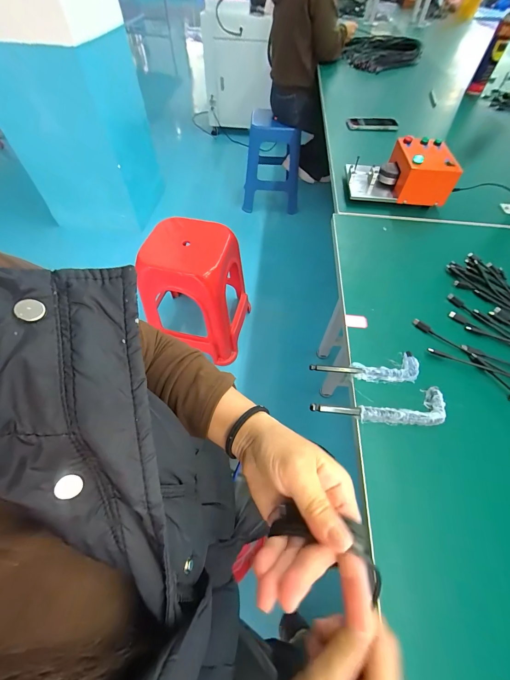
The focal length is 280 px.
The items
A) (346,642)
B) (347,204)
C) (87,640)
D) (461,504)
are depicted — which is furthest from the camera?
(347,204)

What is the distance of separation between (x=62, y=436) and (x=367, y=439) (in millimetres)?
523

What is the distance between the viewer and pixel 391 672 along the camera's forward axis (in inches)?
7.16

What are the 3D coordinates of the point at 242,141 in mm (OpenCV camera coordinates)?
(-106, -1667, 2330)

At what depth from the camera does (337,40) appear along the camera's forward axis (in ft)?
4.233

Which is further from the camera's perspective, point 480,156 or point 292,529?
point 480,156

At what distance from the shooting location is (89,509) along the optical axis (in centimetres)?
13.1

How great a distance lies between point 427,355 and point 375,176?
1.506 feet

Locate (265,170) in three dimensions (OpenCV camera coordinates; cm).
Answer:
(7.1, -111.1, 182.3)

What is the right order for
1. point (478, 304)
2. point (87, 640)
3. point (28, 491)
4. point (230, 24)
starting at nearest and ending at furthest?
point (28, 491), point (87, 640), point (478, 304), point (230, 24)

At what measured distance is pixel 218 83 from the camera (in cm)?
203.9

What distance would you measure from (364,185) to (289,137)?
1170 millimetres

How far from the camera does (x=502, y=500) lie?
0.401 m

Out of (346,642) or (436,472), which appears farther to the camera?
(436,472)

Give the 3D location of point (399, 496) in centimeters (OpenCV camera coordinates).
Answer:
(25.0, 27.0, 47.9)

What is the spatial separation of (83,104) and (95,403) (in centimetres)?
166.0

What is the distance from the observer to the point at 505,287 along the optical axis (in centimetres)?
50.0

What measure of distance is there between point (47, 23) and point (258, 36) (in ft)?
4.508

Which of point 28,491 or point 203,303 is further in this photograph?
point 203,303

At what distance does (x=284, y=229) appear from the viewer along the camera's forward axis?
6.245 feet

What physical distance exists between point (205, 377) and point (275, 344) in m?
1.885

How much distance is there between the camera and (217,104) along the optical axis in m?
2.215

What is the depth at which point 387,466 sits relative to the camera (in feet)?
1.642
